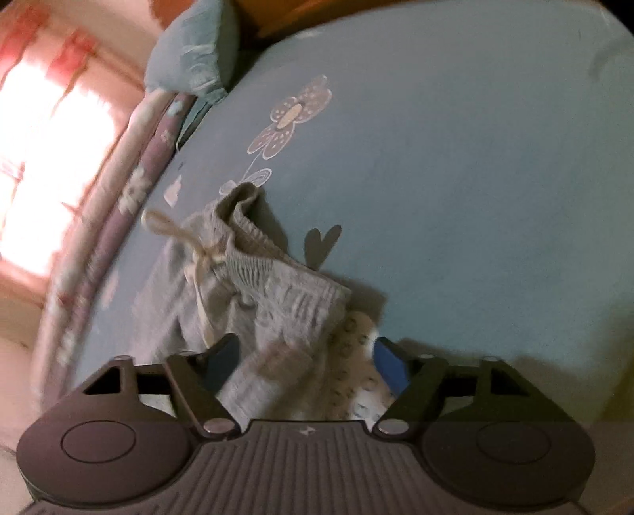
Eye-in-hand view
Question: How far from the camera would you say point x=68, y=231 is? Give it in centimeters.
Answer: around 176.4 cm

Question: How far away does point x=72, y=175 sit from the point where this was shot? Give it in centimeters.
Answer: around 162.5 cm

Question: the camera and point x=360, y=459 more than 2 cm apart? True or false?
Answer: true

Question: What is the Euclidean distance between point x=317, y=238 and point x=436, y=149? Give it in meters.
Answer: around 0.115 m

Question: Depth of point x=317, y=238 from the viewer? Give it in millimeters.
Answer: around 233 mm

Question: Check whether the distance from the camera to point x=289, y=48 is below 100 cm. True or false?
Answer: true

